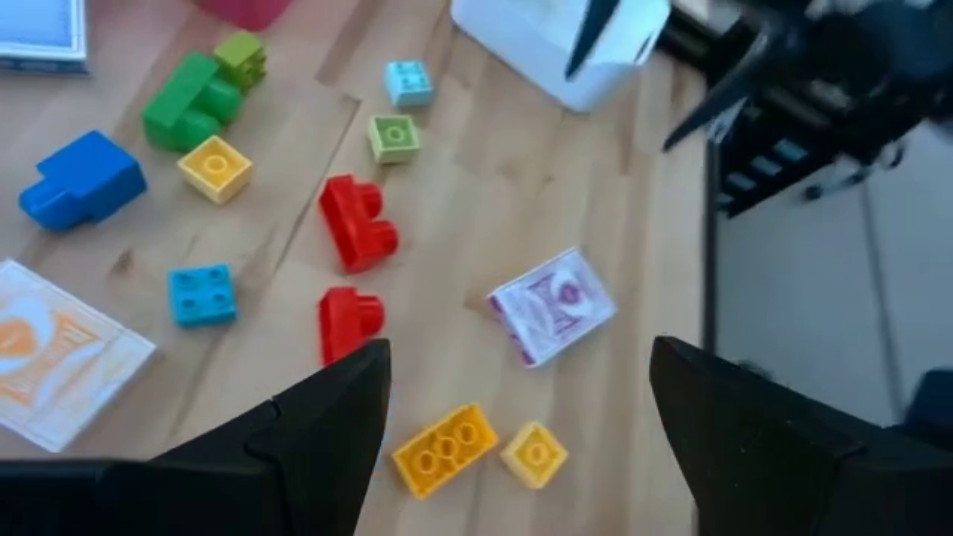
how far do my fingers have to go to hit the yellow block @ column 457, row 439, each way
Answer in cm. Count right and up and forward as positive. [-2.5, -15.4, +16.2]
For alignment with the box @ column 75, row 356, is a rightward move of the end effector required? no
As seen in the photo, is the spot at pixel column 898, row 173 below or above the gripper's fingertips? above
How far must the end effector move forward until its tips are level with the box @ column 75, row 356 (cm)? 12.8
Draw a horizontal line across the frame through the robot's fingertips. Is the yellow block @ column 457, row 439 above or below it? below
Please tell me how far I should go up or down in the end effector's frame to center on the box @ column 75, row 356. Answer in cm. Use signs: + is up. -7.4
